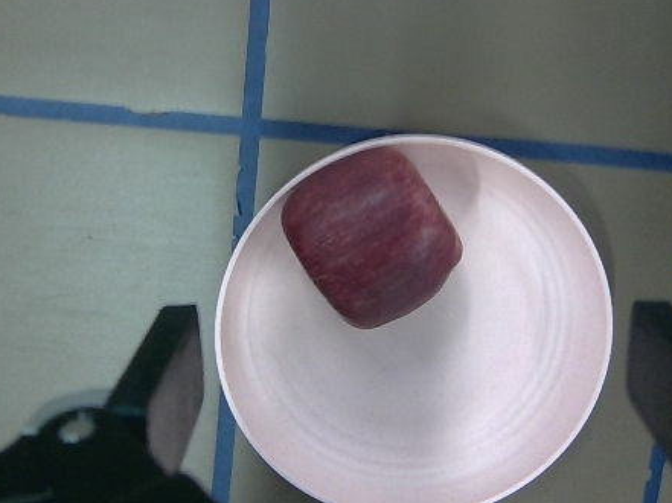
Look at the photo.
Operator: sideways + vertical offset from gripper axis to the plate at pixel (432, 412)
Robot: It's 0.022 m right and 0.148 m down.
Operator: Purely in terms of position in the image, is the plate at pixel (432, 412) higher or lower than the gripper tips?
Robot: The plate at pixel (432, 412) is lower in the image.
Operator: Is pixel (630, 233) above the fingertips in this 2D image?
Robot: Yes.
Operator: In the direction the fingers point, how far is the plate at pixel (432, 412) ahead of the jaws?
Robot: 0.198 m or so.
